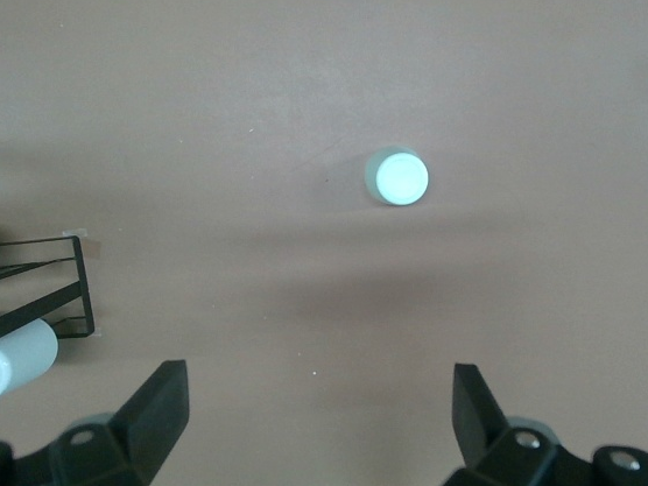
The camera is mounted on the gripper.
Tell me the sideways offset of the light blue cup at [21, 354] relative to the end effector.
32.5 centimeters left
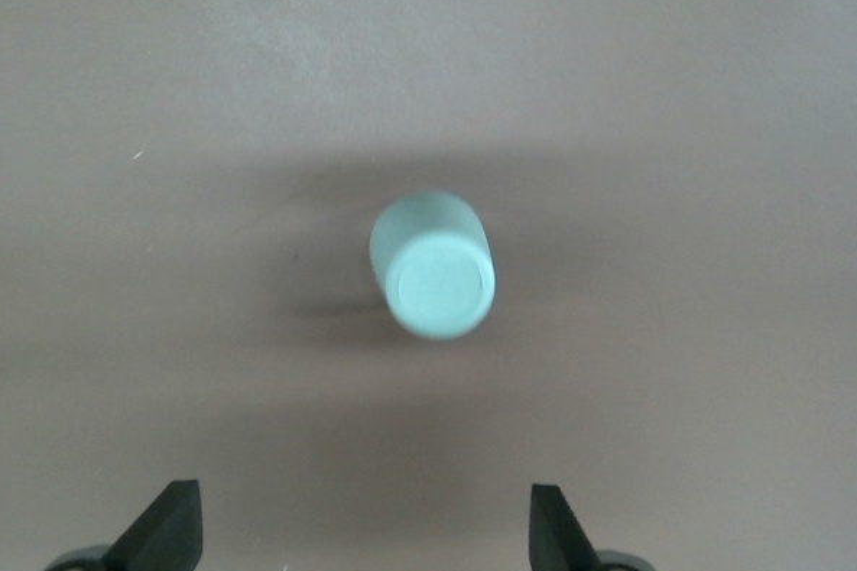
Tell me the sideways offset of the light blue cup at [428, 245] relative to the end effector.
2.2 centimeters right
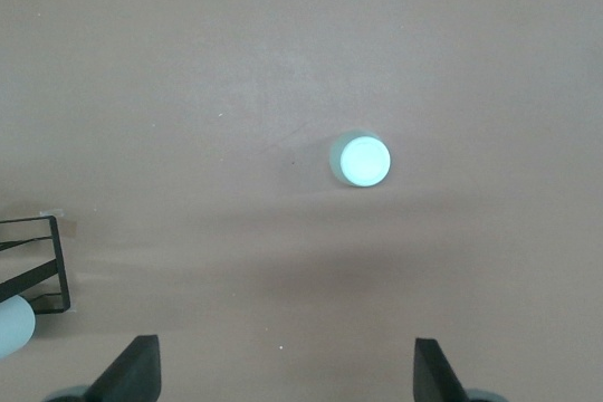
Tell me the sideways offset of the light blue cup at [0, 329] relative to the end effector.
32.5 centimeters left
